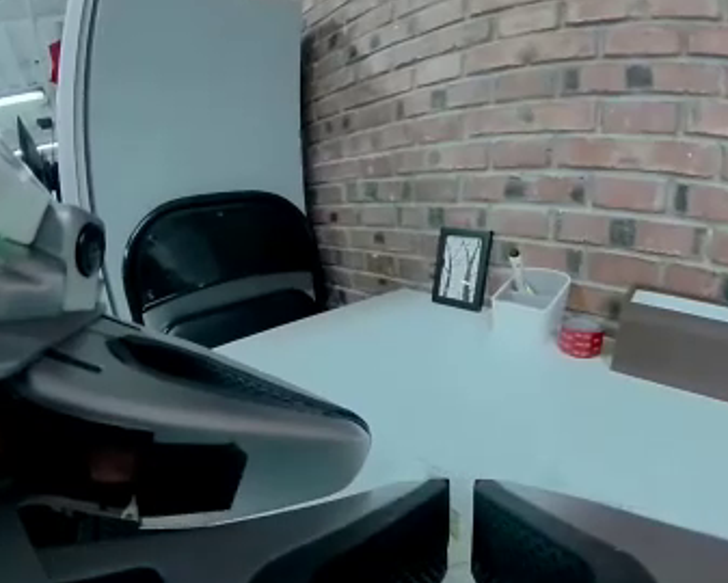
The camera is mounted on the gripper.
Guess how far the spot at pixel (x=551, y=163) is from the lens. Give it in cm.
44.1 cm
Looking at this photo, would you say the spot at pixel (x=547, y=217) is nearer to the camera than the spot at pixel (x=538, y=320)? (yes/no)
no
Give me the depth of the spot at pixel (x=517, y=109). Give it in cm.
46.7 cm
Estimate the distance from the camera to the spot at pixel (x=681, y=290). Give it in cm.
31.6 cm
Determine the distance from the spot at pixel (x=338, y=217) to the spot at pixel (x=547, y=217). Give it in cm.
57.7 cm
